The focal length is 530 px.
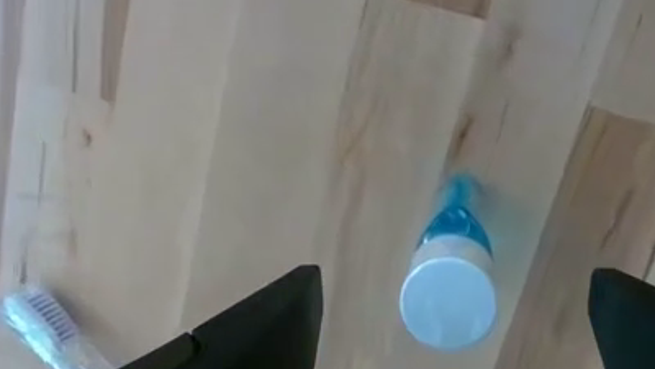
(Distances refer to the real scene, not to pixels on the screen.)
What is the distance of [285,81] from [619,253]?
0.467 ft

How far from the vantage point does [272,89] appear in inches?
8.28

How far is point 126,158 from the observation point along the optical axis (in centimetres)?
23.2

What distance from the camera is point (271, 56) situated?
8.20 inches

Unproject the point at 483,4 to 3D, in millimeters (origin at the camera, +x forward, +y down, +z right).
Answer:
(184, -64, 55)

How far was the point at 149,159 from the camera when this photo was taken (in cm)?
23.0

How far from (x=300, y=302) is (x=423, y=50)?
129 millimetres

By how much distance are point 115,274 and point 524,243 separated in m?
0.174

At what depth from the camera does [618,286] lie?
0.087 m

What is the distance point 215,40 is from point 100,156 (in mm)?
70

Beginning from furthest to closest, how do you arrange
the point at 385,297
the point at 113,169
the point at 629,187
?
1. the point at 113,169
2. the point at 385,297
3. the point at 629,187

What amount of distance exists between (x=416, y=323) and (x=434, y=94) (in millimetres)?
103

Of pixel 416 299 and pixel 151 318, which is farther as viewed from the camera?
pixel 151 318

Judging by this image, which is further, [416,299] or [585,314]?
[585,314]

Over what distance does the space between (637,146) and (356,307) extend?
12.4 centimetres

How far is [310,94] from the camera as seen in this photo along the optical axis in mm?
206

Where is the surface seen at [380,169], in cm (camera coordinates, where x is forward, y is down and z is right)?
(20.4, -0.6, 2.1)

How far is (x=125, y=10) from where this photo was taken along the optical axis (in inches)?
8.70

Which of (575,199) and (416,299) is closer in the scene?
(416,299)

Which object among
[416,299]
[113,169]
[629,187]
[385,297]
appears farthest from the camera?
[113,169]

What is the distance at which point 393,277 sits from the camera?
21.0cm

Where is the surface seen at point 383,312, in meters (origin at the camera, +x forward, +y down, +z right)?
(0.213, 0.052, 0.023)

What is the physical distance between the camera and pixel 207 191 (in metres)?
0.225
